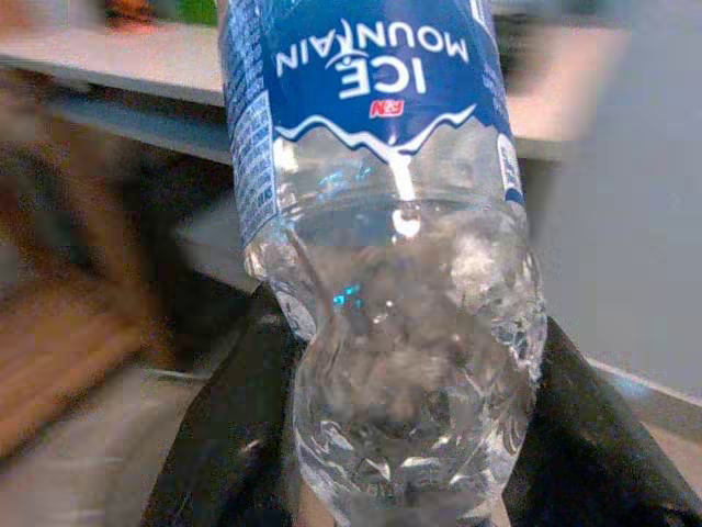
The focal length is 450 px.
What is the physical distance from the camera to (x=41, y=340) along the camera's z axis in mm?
919

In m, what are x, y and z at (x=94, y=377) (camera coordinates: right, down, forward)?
(-0.531, 0.241, 0.907)

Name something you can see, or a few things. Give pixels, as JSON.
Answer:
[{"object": "clear plastic water bottle", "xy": [384, 220]}]

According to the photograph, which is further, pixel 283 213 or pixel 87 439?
pixel 87 439

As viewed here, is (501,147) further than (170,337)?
No

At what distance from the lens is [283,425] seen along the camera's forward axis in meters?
0.06

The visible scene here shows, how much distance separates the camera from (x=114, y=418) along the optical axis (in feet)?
2.95

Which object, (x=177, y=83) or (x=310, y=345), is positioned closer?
(x=310, y=345)

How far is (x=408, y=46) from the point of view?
64mm

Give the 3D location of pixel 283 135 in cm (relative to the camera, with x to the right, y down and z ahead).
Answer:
(-1.0, -1.9, 6.7)

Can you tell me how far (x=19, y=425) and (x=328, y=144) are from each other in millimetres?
1002

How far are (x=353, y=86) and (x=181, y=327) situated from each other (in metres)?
0.98

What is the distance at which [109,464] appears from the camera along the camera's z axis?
83.7 centimetres

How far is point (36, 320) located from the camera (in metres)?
0.96

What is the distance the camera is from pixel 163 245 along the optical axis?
85.7cm

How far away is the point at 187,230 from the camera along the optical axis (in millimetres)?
849

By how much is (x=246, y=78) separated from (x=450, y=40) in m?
0.03
